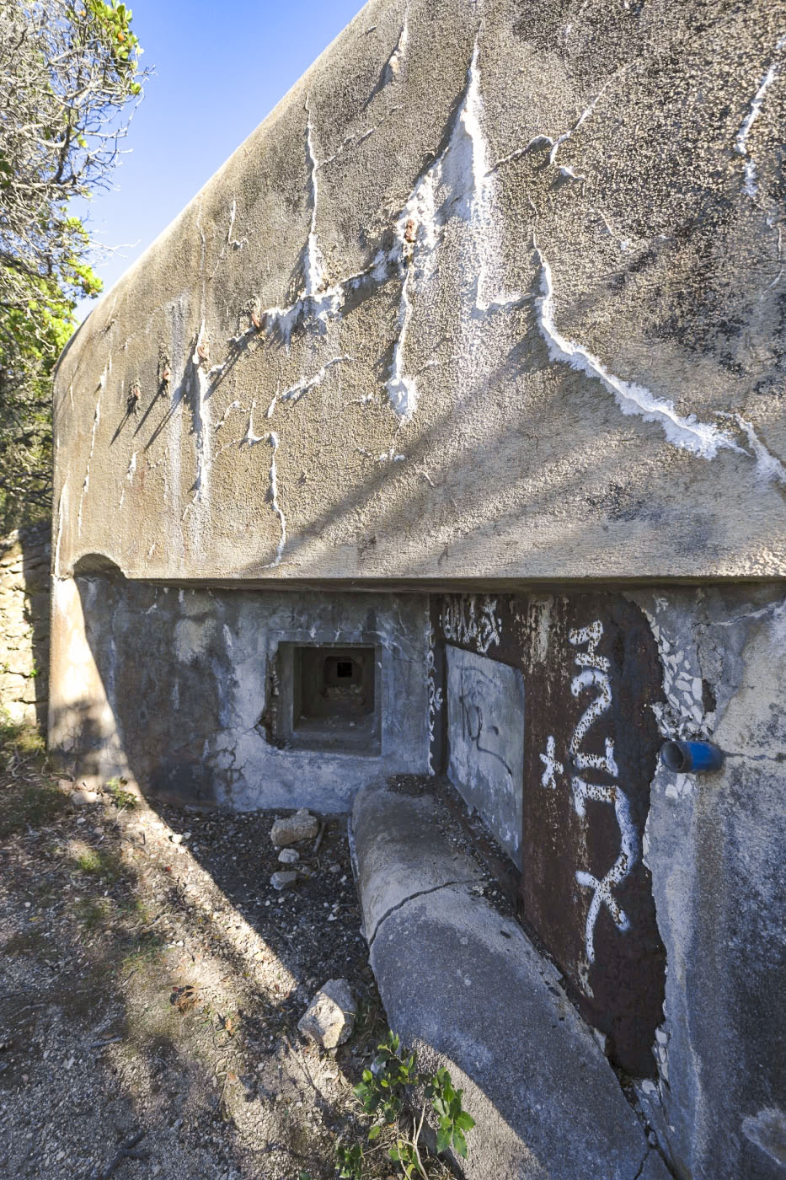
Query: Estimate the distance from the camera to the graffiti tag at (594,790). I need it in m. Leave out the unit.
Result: 1.54
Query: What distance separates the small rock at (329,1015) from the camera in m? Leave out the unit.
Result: 1.96
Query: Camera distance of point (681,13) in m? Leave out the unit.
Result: 1.22
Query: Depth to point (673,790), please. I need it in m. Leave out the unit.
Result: 1.33
